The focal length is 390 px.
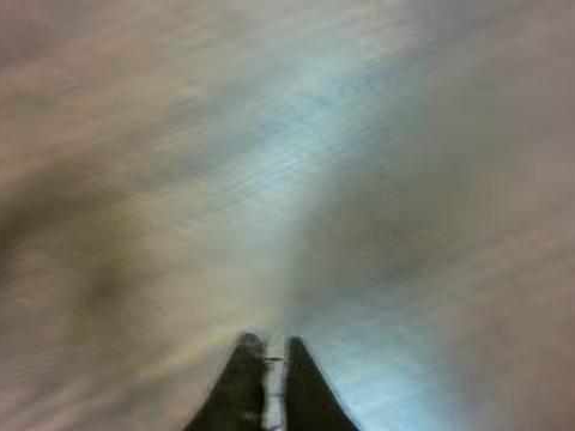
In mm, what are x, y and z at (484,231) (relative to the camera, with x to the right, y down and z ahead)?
(89, 7, 176)

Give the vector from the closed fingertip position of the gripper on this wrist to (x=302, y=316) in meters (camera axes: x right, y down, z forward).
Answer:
(0.009, 0.015, 0.096)

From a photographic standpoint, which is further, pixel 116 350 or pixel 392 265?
pixel 116 350

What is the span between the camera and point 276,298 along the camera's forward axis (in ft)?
0.630

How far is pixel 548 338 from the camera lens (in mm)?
176

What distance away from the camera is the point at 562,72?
0.166 metres

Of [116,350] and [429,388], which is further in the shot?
[116,350]

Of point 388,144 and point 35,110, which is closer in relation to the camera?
point 388,144

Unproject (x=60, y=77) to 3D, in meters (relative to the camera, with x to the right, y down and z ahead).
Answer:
(-0.118, -0.072, 0.197)

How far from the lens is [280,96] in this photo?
0.183 meters

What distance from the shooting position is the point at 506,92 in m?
0.169

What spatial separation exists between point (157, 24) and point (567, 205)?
0.679 feet

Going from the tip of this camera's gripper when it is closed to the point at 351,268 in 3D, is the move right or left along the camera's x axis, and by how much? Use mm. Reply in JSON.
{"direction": "right", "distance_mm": 32}

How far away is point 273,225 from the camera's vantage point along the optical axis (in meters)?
0.189

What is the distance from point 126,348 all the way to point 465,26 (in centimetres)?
22.8

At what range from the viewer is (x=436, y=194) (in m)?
0.177

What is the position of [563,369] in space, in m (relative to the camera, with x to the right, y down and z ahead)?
(0.125, 0.070, 0.176)

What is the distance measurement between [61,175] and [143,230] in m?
0.054

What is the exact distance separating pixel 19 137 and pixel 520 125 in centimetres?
24.7

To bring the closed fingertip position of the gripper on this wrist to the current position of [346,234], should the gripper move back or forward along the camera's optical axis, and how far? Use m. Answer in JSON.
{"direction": "forward", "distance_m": 0.089}

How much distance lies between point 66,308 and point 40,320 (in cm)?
1.8

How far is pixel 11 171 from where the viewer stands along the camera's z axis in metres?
0.206

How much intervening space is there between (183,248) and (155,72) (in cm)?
8.9

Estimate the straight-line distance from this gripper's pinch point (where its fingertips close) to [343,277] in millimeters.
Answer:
96

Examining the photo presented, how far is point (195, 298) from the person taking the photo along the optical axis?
0.198 meters
